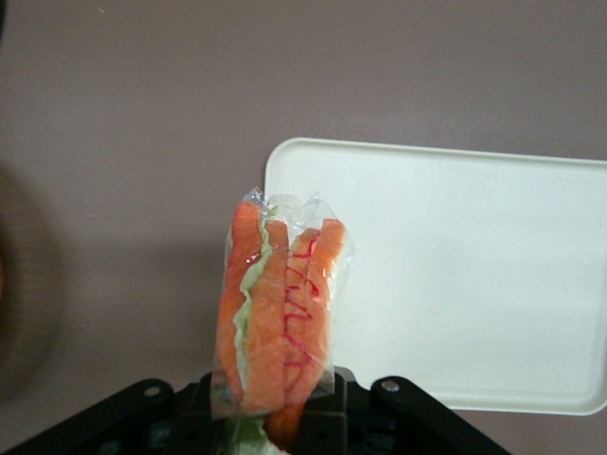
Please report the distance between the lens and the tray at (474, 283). It's about 38.2 cm away.
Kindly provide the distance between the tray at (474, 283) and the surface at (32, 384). Around 47.2 cm.
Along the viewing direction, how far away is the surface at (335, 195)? 37.0 cm, roughly.
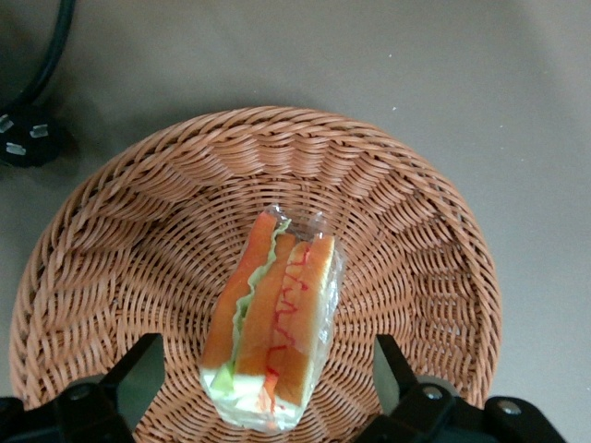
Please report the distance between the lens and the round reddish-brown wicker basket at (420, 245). It's about 24.7 cm away.
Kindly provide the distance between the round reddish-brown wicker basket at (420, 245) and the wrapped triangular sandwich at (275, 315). Around 13.3 cm.
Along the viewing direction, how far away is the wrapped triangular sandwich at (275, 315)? 15.8 cm, roughly.
